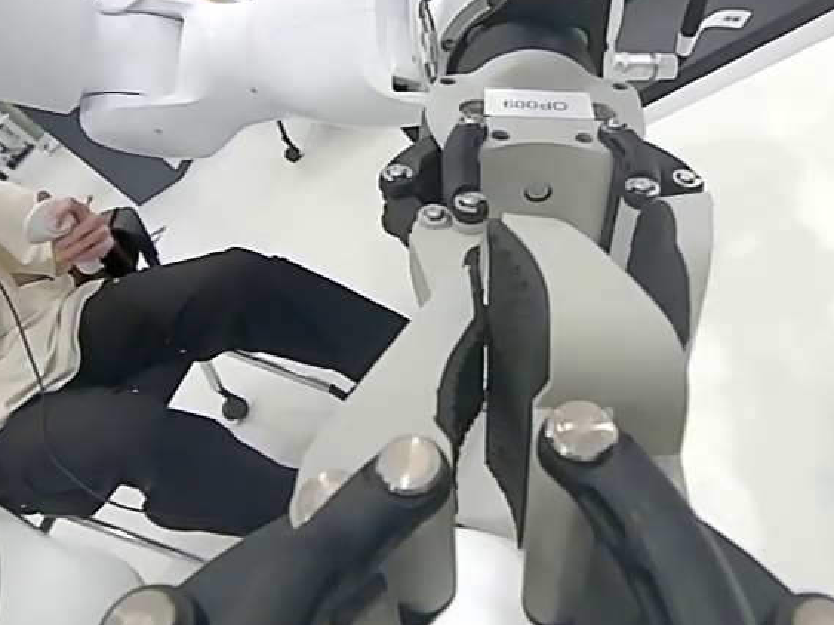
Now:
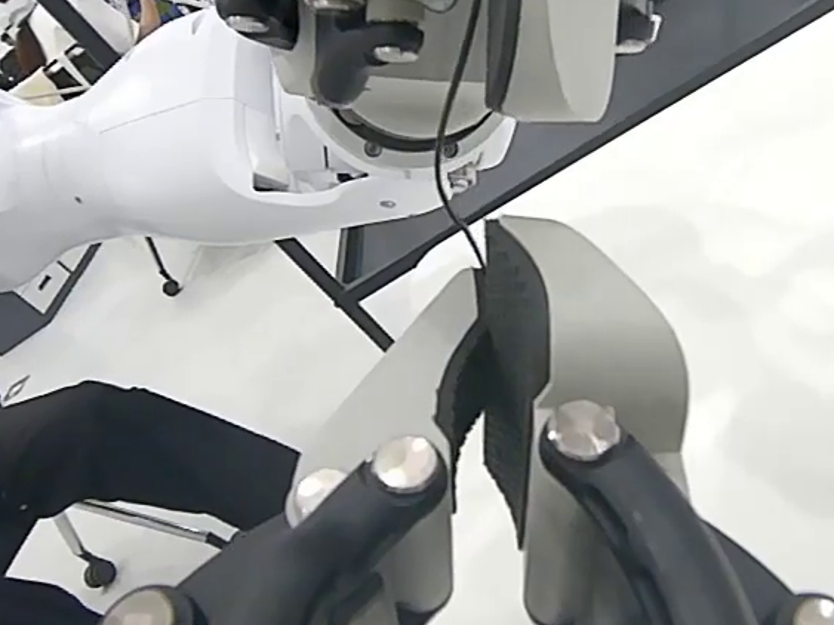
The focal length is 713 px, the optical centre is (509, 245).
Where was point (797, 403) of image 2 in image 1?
out of view
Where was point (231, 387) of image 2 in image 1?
[347, 242]
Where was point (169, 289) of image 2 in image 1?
[291, 155]
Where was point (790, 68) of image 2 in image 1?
out of view
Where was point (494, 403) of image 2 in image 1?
on the gripper
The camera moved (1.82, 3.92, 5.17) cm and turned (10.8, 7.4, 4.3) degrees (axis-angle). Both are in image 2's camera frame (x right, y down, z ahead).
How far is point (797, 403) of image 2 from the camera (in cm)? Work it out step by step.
Match in image 1: out of view, so can't triangulate
Depth by eye ≈ 28.0 cm
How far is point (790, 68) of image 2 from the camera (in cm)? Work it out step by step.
Match in image 1: out of view, so can't triangulate
Depth by eye ≈ 42.9 cm
